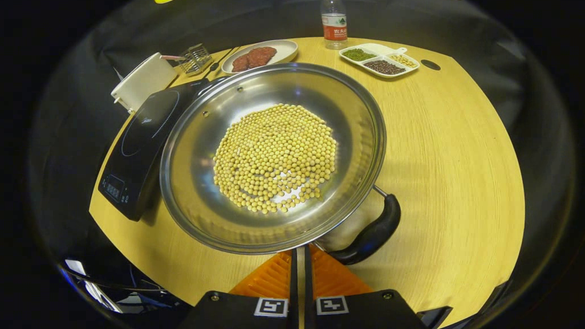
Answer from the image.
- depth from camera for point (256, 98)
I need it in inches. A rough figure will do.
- 10 in
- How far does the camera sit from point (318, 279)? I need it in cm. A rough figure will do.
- 9 cm
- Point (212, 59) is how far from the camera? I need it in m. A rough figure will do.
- 0.49 m
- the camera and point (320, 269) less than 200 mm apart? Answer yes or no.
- yes
